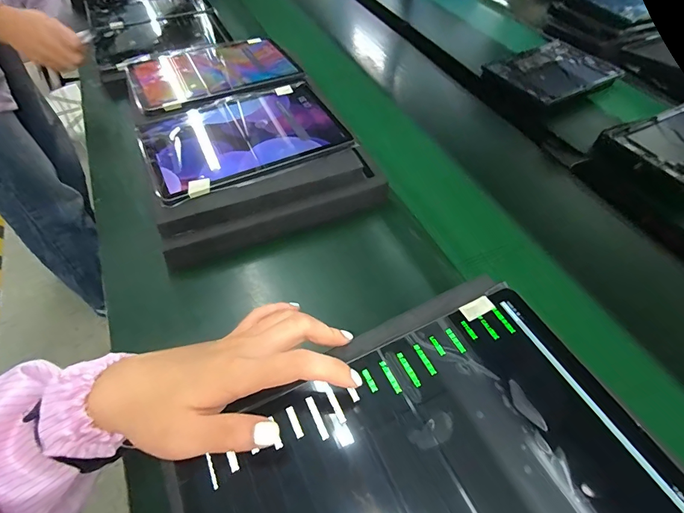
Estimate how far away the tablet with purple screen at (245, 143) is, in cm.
51.8
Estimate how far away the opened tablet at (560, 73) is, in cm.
75.7
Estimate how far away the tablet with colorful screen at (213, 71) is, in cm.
61.9
